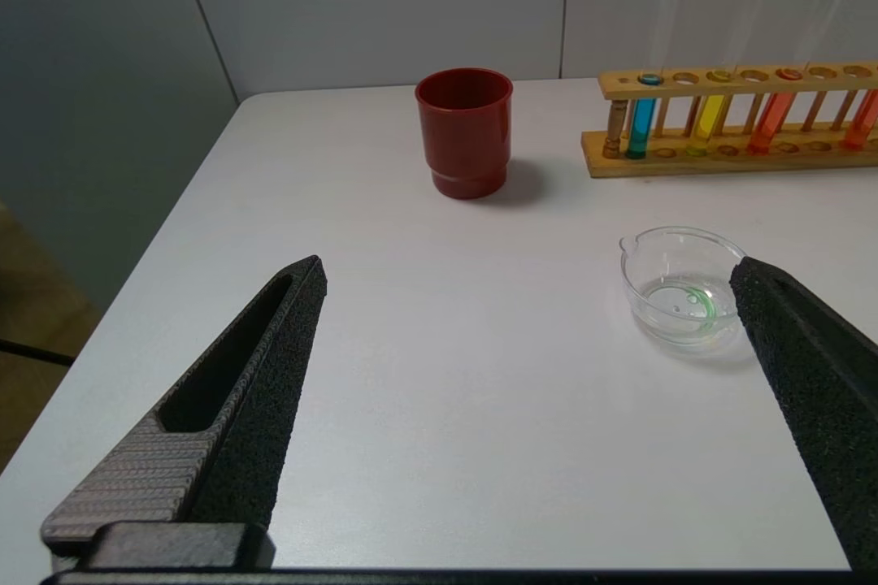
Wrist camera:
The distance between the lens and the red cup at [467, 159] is 17.4 inches.
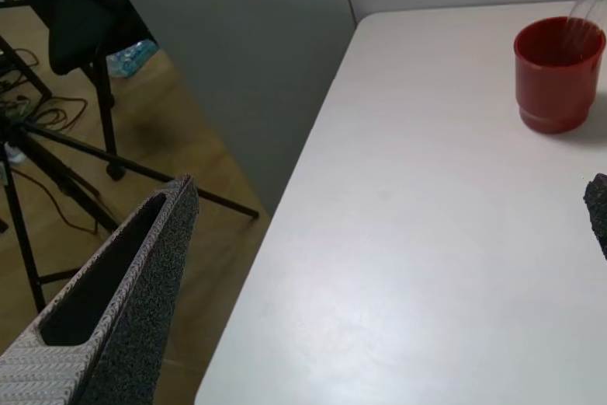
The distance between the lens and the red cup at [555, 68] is 17.6 inches.
